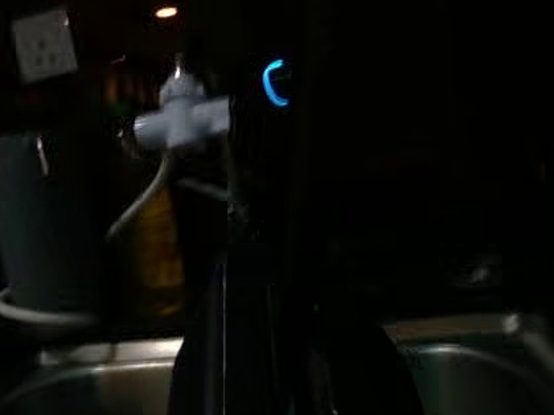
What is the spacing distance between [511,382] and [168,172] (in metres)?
0.337

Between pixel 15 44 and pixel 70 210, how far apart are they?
25.7 cm

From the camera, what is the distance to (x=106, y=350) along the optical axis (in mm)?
568

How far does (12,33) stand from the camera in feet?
2.142

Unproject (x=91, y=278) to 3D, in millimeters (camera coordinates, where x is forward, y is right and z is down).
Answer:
(604, -215, 82)

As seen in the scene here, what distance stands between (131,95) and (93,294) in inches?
9.55

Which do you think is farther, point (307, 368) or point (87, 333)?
point (87, 333)

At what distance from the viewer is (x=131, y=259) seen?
632 mm

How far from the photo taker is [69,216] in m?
0.578

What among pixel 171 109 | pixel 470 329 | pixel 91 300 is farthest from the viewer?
pixel 91 300

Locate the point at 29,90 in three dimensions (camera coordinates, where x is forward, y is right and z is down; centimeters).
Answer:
(65.9, -32.4, -15.3)

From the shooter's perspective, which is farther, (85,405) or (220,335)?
(85,405)

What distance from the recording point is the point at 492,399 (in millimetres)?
449

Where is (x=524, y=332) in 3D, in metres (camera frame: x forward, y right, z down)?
(0.475, 0.207, 0.104)

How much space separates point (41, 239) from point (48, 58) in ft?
0.786

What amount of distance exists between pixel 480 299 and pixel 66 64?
1.780 feet

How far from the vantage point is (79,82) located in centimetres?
64.4

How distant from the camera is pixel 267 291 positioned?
7.7cm

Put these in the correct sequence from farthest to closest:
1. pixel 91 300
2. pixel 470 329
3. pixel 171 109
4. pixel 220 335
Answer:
pixel 91 300
pixel 470 329
pixel 171 109
pixel 220 335

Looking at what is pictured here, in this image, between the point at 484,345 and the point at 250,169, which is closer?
the point at 484,345

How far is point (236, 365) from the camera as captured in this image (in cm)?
6.7

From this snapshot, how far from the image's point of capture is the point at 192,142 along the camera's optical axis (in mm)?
428
